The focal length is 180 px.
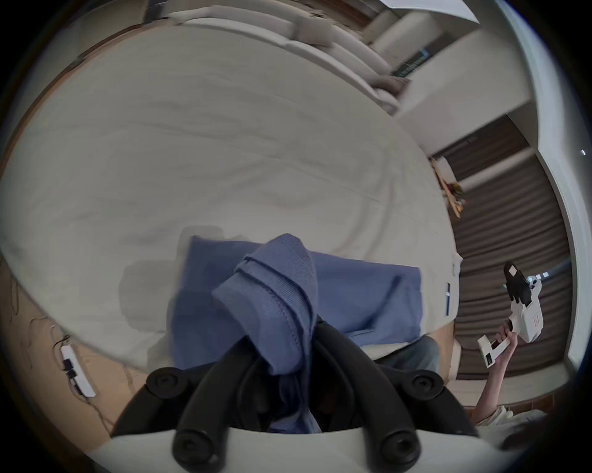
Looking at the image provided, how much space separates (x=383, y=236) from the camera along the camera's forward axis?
357 millimetres

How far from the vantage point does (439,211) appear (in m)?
0.709

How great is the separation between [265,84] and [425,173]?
908 millimetres

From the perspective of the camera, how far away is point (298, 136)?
307 mm

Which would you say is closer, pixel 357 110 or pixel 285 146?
pixel 285 146

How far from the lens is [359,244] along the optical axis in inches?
12.16

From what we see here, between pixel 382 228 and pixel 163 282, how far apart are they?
405 millimetres

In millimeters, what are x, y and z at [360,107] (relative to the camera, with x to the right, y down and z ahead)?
(267, -537, 564)

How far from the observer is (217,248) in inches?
7.31

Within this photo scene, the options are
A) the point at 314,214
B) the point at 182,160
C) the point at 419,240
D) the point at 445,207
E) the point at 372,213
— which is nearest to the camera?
the point at 182,160

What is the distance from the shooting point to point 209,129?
219 millimetres

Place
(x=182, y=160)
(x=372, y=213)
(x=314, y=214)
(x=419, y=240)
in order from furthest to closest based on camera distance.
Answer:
(x=419, y=240) > (x=372, y=213) > (x=314, y=214) > (x=182, y=160)

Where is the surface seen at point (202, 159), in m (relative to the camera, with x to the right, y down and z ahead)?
(-0.129, -0.108, 0.204)

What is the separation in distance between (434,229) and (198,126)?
83.0 cm

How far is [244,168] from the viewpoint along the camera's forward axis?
0.233 meters

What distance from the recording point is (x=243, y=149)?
0.240m

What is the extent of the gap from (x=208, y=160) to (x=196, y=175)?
30 mm

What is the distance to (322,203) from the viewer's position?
28.9 centimetres

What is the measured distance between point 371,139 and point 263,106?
1.240ft

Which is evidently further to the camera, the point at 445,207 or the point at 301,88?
the point at 445,207

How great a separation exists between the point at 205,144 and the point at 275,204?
5.53 inches

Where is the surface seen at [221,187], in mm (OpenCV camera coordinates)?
(-97, -65, 210)

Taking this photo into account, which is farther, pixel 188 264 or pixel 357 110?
pixel 357 110
